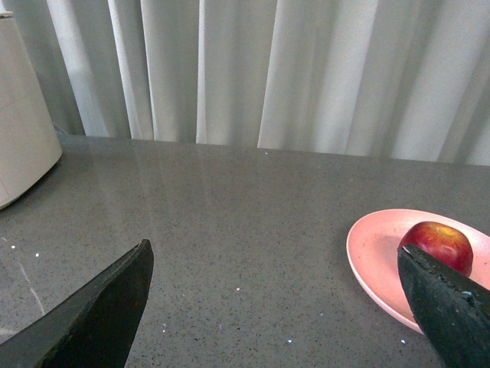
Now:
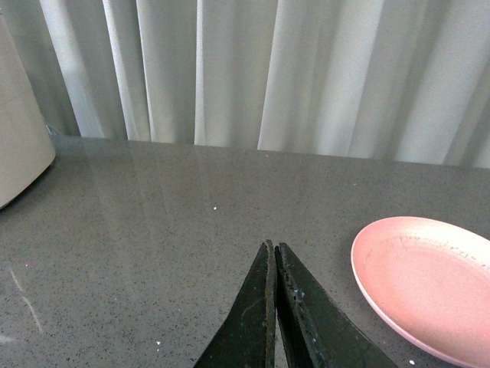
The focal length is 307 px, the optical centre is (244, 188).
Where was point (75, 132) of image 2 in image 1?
[80, 131]
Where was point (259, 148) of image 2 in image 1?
[258, 146]
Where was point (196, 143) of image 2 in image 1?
[198, 142]
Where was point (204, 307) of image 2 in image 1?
[207, 293]
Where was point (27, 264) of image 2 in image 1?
[37, 254]
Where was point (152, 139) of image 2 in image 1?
[155, 138]
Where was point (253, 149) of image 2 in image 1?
[253, 147]
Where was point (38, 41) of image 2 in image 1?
[45, 42]
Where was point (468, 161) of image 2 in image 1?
[462, 158]
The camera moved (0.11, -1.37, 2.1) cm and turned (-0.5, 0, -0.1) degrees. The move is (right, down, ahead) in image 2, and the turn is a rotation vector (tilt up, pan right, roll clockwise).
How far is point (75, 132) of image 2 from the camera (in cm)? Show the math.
In image 1: (80, 131)
Lens distortion: small
Without the rotation = (80, 131) rotated by (0.5, 0, 0.1) degrees = (80, 128)
Shift in x = 80 - 75 = 5 px, too small to triangulate
Depth by eye ≈ 80.6 cm
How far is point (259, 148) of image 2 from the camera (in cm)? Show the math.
In image 1: (258, 146)
Lens distortion: small
Without the rotation = (258, 146) rotated by (0.5, 0, 0.1) degrees = (258, 143)
Shift in y = 143 - 148 = -5 px, too small to triangulate
Depth by eye ≈ 72.2 cm
